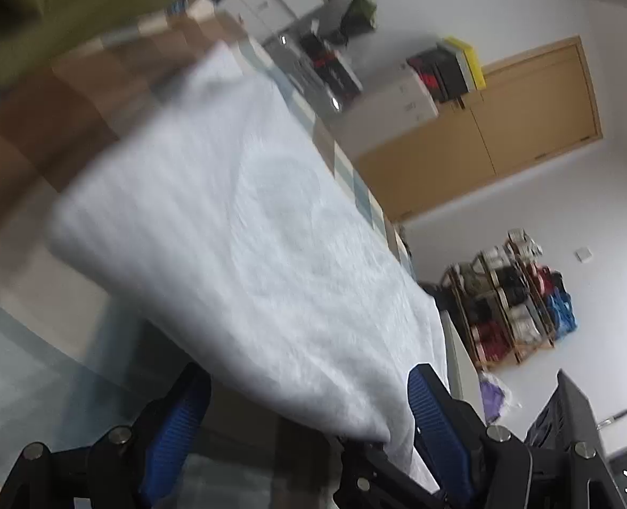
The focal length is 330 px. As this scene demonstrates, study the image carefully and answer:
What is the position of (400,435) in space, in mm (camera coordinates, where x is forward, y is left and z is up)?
(153, -48, -97)

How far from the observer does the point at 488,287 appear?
5.142ft

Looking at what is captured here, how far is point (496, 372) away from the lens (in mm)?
1388

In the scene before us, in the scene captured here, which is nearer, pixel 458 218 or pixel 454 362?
pixel 454 362

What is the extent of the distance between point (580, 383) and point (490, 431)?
1.726 metres

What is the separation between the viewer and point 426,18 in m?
1.474

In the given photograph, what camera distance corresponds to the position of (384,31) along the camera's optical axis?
5.130 feet

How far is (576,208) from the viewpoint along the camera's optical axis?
1708mm

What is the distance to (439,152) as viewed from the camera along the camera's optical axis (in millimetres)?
2113

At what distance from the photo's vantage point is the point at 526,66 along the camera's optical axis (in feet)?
5.196

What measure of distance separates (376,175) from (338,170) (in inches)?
75.29

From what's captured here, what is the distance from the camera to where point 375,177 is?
227.8cm

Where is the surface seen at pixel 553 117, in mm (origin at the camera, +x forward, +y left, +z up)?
(1789, -1770, 1064)

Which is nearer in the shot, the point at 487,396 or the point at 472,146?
the point at 487,396

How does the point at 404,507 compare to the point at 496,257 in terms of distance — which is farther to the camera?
the point at 496,257

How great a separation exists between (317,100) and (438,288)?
4.056 feet

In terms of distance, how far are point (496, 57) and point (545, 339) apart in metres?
1.717
